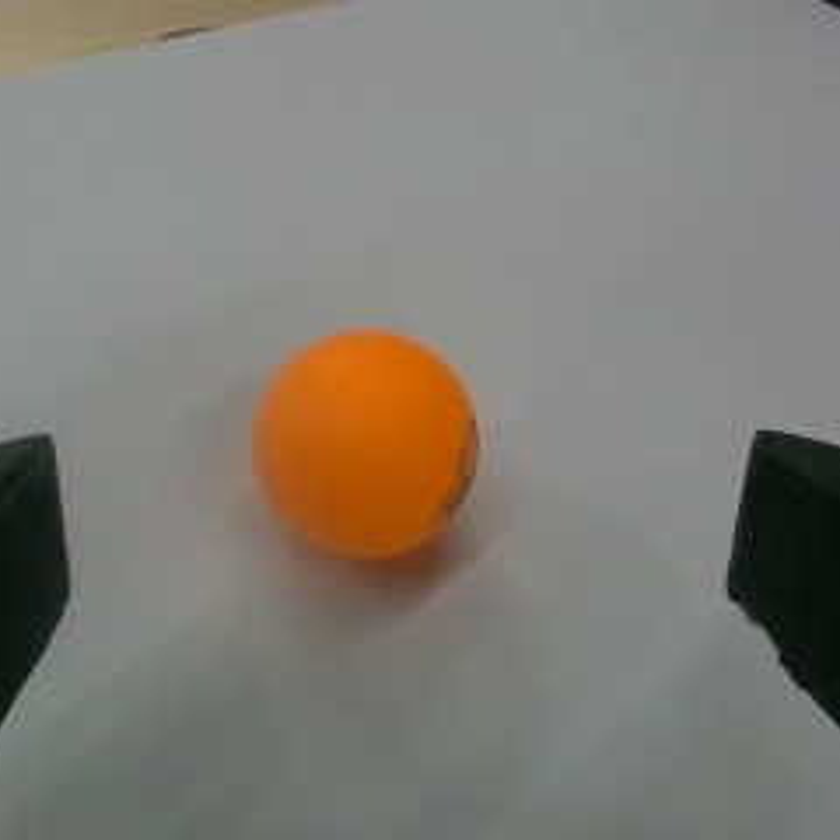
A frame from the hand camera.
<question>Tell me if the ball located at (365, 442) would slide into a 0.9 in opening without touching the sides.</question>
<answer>no</answer>
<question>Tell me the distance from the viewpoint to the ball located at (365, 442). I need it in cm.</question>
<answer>12.0 cm</answer>
